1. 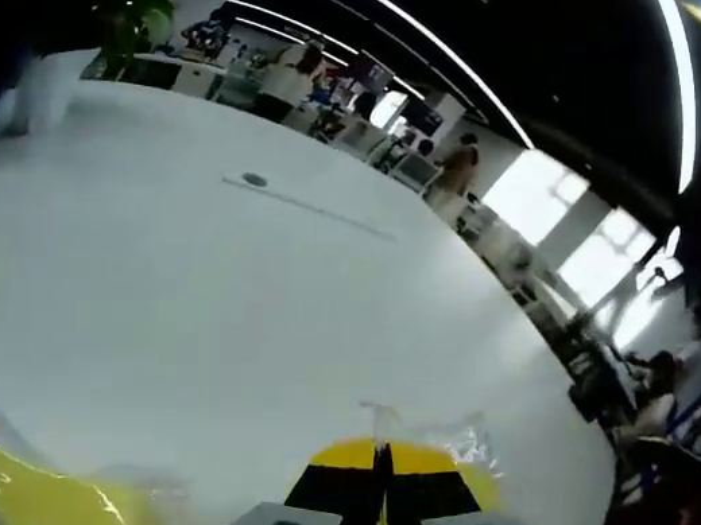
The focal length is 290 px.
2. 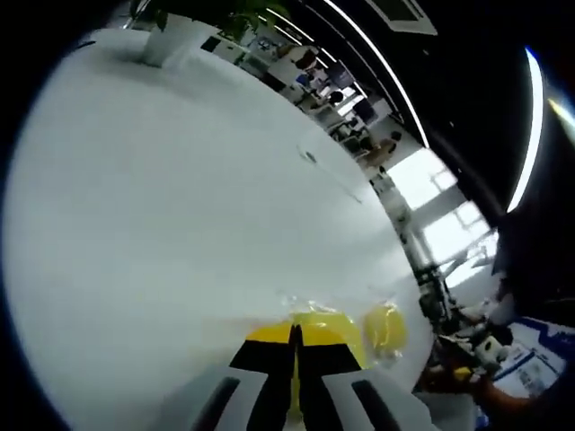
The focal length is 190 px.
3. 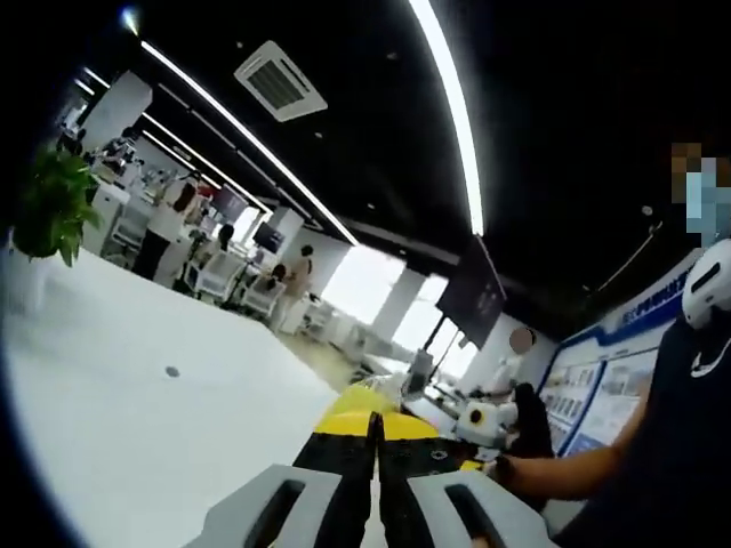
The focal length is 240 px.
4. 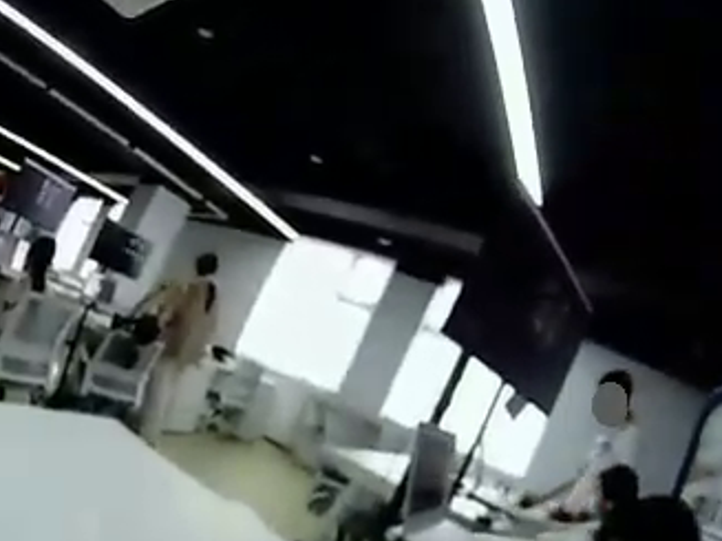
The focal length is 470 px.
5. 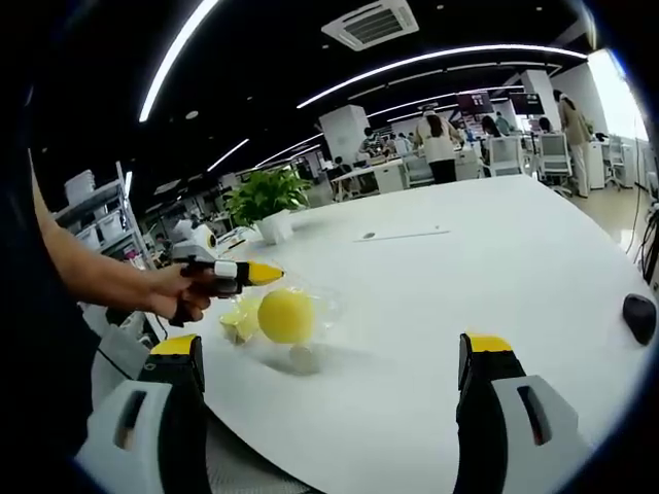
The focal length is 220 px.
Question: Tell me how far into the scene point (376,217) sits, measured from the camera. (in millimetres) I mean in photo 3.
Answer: 4471

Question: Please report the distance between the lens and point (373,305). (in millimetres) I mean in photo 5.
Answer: 360

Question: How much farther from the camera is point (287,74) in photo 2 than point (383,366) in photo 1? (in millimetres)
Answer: 1545

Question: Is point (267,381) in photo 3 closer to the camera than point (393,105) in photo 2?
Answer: yep

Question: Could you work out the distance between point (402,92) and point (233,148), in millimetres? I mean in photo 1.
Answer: 6966

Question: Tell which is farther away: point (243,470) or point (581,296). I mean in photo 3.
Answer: point (581,296)

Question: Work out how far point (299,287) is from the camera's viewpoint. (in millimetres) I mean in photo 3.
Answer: 3545

